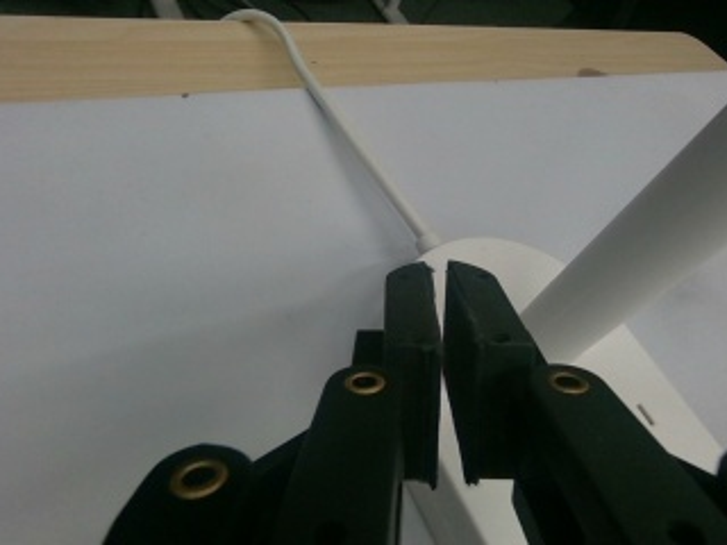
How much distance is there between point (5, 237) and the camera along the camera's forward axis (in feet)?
0.569

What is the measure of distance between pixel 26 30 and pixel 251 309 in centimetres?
20.8

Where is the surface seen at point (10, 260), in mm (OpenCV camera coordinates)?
(-118, -4, 169)

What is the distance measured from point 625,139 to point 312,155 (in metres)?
0.228

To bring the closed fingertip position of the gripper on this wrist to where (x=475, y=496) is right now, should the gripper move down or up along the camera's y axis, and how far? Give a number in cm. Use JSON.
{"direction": "down", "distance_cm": 5.5}

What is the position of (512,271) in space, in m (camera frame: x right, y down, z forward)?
(0.057, 0.000, 0.186)

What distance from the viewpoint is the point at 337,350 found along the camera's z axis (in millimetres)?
181

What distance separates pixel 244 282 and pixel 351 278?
1.66 inches

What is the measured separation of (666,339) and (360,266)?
0.154 m

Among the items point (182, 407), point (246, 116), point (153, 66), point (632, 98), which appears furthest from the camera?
point (632, 98)

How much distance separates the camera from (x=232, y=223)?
0.201 meters

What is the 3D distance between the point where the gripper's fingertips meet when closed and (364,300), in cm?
8.7

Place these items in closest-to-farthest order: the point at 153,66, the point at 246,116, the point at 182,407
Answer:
the point at 182,407, the point at 246,116, the point at 153,66

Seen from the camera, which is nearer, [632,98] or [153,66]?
[153,66]

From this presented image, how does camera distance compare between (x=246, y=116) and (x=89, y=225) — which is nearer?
(x=89, y=225)

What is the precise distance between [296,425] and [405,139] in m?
0.164

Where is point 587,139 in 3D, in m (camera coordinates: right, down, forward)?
(0.147, -0.087, 0.314)

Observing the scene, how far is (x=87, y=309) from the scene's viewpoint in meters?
0.166

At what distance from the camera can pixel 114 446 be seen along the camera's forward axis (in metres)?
0.146

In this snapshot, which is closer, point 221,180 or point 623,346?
point 623,346

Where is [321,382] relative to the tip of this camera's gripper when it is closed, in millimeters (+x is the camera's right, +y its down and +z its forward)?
(-31, 32, 61)

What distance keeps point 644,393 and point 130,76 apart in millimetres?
282

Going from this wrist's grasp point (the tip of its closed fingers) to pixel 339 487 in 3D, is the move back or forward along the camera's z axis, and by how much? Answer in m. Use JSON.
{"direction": "back", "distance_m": 0.060}

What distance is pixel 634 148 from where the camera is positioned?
325 mm

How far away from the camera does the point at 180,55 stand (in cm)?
28.4

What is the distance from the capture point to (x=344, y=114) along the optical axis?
258mm

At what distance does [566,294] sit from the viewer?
0.437ft
